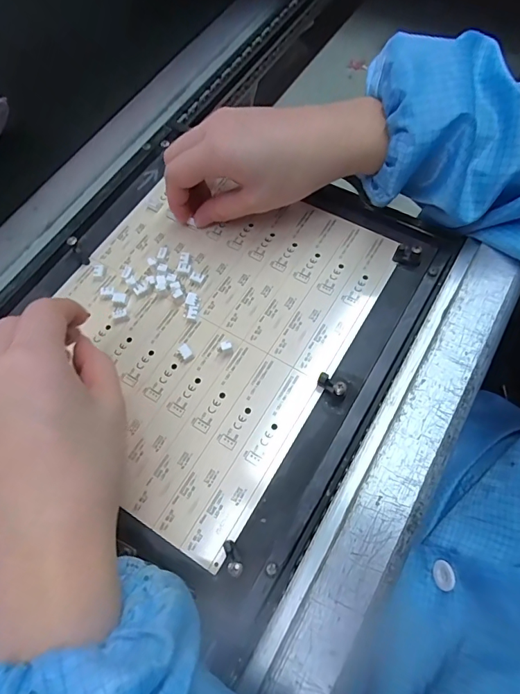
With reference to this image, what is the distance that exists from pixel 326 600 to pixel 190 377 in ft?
0.50

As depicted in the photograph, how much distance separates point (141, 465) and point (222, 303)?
0.12m

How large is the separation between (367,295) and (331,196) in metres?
0.09

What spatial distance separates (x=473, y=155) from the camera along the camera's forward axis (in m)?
0.28

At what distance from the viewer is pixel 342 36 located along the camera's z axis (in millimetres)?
569

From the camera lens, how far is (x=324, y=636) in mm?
214

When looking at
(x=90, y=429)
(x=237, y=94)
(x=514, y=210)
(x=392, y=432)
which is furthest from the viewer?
(x=237, y=94)

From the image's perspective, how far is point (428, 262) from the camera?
31.6 centimetres

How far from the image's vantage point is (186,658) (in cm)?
16.7

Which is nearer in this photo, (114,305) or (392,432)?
(392,432)

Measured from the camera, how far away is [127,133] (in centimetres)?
37.6

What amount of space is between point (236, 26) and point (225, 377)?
36.4 cm

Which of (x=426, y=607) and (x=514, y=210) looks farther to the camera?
(x=426, y=607)

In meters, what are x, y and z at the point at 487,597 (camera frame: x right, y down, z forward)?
(0.147, 0.161, 0.272)

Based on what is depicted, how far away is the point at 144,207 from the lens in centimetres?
35.0

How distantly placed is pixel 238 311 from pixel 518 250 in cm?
19.9

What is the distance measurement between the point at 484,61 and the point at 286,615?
0.35 metres

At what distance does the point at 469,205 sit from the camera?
0.942ft

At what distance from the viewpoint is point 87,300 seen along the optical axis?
12.49 inches

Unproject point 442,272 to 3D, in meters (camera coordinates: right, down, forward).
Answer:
(0.133, -0.054, 0.308)

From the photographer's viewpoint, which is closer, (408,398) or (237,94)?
(408,398)

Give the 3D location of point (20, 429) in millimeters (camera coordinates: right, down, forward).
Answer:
(-98, 34, 173)

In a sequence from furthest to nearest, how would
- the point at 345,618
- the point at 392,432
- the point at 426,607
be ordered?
1. the point at 426,607
2. the point at 392,432
3. the point at 345,618
